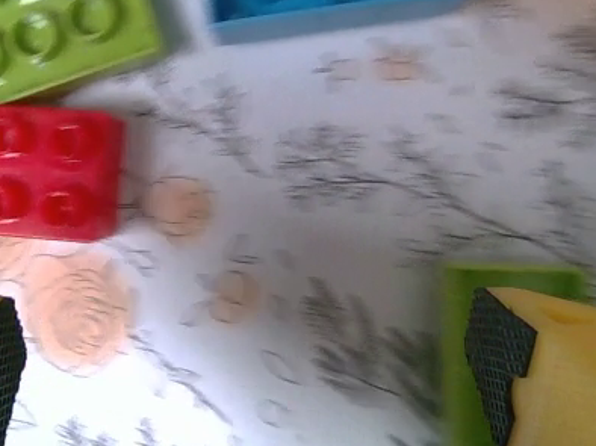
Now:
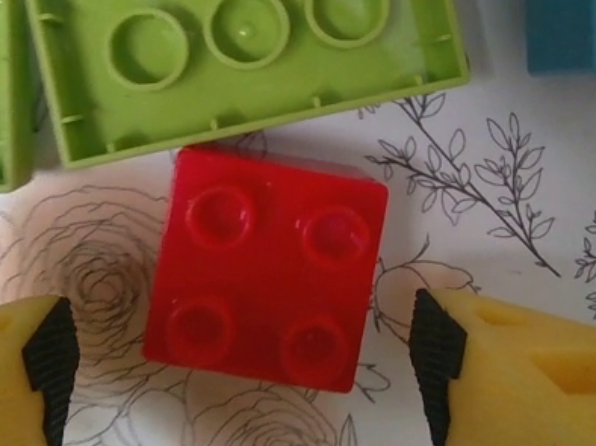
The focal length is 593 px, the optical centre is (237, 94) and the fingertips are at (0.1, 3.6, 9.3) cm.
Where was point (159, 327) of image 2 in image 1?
out of view
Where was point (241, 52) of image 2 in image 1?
[33, 49]
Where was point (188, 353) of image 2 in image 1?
out of view
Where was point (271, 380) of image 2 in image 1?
[46, 235]
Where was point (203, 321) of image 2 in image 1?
[0, 201]
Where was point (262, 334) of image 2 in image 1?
[36, 206]
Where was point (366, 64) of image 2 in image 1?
[108, 48]
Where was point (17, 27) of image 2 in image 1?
out of view
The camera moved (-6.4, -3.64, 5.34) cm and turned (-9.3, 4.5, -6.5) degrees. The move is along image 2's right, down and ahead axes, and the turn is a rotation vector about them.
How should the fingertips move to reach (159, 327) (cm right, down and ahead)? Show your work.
In image 1: out of view, so can't triangulate
Estimated depth ≈ 8.5 cm
Right of the camera = (x − centre x) × depth ÷ focal length = (159 − 237) × 8.5 ÷ 593 = -1.1 cm
Down from the camera = (y − centre y) × depth ÷ focal length = (327 − 94) × 8.5 ÷ 593 = 3.3 cm
Offset = (right, down, depth) − fingertips = (-1.1, 3.3, 8.5) − (0.1, 3.6, 9.3) = (-1.2, -0.3, -0.8) cm
Would the fingertips close on that exact spot? yes
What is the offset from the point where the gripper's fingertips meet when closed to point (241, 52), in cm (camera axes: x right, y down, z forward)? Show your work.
In image 1: (33, 49)
Lens distortion: small
With the camera's turn undone = (33, 49) rotated by (9.3, -4.5, 6.5) degrees = (-15, -80)
Parallax in x = -15 − 241 = -256 px
Pixels from centre = -15 − 237 = -252 px
Depth = (focal length × move right − pixels from centre × move ahead) ÷ parallax = (593 × (-6.4) − (-252) × 5.34) ÷ (-256) = (-3795.2 − (-1345.68)) ÷ (-256) = -2449.52 ÷ (-256) = 9.6 cm
Right of the camera = (x − centre x) × depth ÷ focal length = (241 − 237) × 9.6 ÷ 593 = 0.1 cm
Down from the camera = (y − centre y) × depth ÷ focal length = (52 − 94) × 9.6 ÷ 593 = -0.7 cm
Offset = (right, down, depth) − fingertips = (0.1, -0.7, 9.6) − (0.1, 3.6, 9.3) = (0.0, -4.3, 0.3) cm
Would the fingertips close on that exact spot? no
